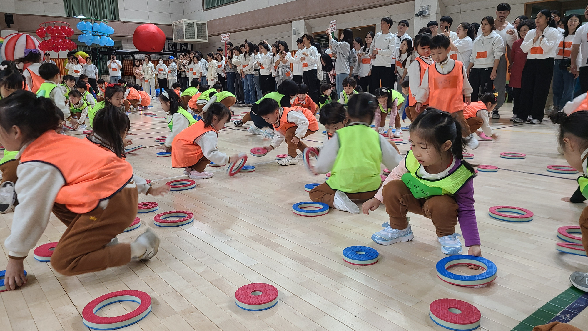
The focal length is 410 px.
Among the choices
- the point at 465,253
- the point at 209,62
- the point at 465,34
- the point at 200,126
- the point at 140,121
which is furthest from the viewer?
the point at 209,62

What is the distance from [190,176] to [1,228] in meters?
1.76

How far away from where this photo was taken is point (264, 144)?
20.4ft

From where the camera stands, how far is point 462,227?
7.19 ft

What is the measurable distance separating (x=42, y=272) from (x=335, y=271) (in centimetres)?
153

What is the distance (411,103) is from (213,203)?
11.0ft

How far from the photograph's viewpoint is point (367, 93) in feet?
10.2

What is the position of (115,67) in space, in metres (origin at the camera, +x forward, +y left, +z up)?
(15.44, 6.71, 3.66)

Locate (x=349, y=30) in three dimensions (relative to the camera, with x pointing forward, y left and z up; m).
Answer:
(9.75, -1.32, 3.21)

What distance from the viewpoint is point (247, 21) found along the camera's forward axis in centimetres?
1802

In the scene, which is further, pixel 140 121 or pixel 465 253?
pixel 140 121

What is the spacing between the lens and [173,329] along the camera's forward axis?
162 cm

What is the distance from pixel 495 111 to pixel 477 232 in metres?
7.28

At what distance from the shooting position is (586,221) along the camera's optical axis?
192 centimetres

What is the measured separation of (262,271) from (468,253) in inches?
43.5

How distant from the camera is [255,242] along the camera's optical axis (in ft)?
8.26

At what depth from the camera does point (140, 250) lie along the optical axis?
2115 millimetres

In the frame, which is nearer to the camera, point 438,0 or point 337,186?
point 337,186

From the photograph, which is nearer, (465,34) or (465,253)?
(465,253)

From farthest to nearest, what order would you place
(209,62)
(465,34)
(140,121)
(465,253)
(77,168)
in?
(209,62) > (140,121) > (465,34) > (465,253) > (77,168)

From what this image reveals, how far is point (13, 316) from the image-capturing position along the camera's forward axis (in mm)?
1722

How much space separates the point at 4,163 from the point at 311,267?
2.51 meters

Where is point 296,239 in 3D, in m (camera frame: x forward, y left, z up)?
(2.55, -0.02, -0.46)
